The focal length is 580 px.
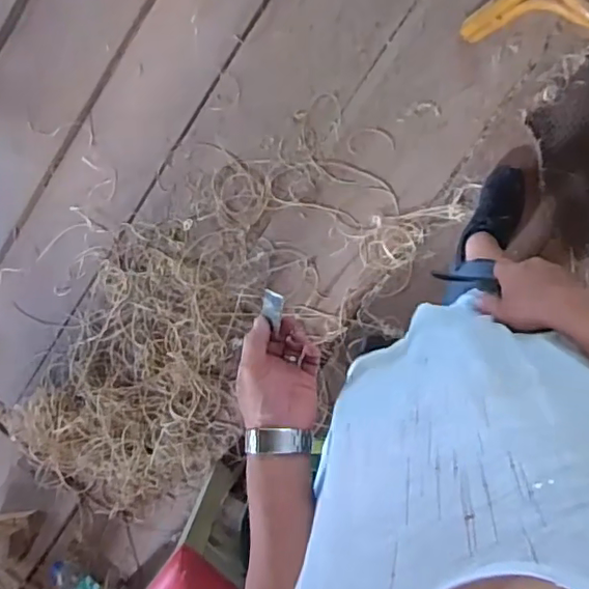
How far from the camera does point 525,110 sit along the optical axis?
1287 mm

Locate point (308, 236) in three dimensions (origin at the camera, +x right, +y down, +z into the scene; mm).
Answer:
(33, -140, 1412)

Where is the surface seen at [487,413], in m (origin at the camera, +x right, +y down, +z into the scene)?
(0.128, 0.078, 0.391)

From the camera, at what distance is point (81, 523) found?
1.572 meters

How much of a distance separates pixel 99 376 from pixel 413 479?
50.38 inches

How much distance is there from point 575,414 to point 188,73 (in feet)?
4.261

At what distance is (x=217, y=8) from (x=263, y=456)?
118.7 centimetres

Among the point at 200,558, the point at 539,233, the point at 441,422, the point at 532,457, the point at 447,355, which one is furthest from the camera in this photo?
the point at 539,233

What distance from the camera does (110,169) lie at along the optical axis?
148.8cm

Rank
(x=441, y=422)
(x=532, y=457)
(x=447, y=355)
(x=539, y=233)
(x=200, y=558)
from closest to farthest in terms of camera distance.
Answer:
1. (x=532, y=457)
2. (x=441, y=422)
3. (x=447, y=355)
4. (x=200, y=558)
5. (x=539, y=233)

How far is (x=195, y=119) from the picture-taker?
56.53 inches

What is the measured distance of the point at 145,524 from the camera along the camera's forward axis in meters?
1.526

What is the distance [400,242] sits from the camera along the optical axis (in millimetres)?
1371

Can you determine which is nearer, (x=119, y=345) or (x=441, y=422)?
(x=441, y=422)

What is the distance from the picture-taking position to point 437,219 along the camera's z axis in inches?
53.17

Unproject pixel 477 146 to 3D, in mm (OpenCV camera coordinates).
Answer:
(417, -337, 1334)

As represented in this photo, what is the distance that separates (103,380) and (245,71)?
85.9 cm

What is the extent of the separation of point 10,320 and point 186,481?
0.645m

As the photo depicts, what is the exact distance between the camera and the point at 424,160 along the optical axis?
1353 mm

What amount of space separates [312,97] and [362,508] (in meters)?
1.171

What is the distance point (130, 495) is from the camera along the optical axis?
1.494 m

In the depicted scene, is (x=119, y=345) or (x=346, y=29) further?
(x=119, y=345)
